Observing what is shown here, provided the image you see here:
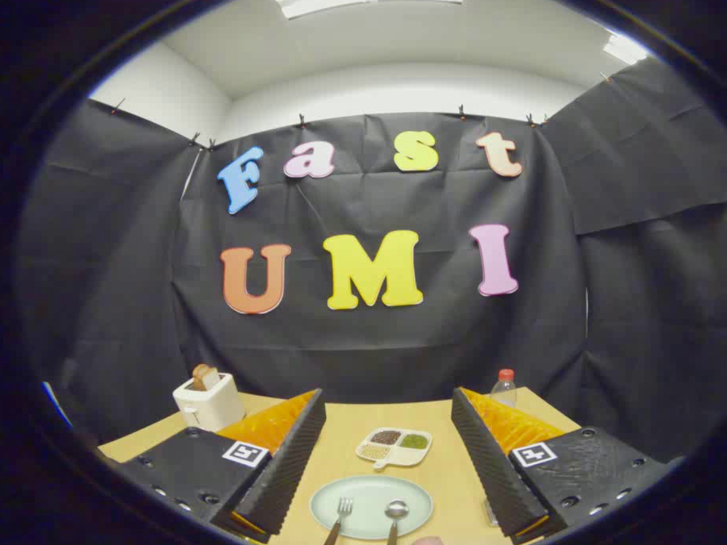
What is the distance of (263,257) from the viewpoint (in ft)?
3.175

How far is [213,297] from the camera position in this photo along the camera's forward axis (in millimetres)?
947

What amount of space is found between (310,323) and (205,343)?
51.3cm

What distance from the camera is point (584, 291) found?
28.95 inches

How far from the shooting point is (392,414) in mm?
648

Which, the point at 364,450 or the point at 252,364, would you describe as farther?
the point at 252,364

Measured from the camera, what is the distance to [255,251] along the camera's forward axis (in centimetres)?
97.7

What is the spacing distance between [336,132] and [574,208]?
1.178m

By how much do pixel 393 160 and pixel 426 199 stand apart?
264 mm

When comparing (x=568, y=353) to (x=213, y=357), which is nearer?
(x=568, y=353)

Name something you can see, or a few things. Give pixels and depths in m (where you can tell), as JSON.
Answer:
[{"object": "clear bottle", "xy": [505, 388]}, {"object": "small divided dish", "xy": [394, 447], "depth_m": 0.441}, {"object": "cream toaster", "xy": [208, 401], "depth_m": 0.425}, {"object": "pale green oval plate", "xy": [371, 506]}]

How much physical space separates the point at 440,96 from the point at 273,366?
5.884 feet

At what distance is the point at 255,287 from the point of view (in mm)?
944

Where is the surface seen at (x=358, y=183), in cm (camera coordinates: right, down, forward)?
(-3.0, -42.0, 100.2)

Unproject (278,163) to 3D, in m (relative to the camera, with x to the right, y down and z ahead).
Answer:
(-0.426, -0.598, 1.074)

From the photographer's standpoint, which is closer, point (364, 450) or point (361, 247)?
point (364, 450)

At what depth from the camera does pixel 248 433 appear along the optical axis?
81mm

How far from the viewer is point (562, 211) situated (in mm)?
802
